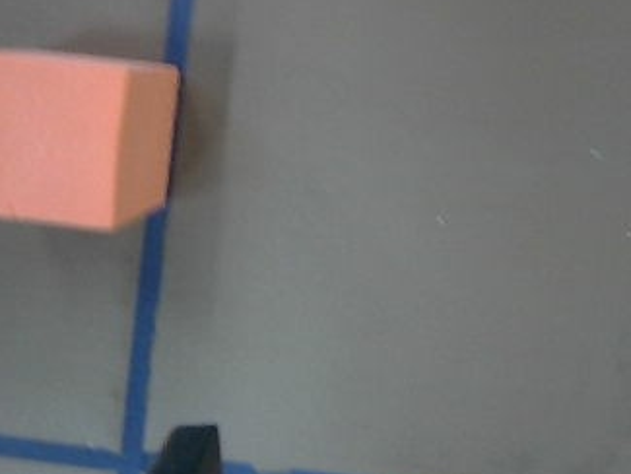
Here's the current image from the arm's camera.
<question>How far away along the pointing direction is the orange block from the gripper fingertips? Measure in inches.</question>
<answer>6.7</answer>
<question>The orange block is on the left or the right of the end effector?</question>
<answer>left</answer>
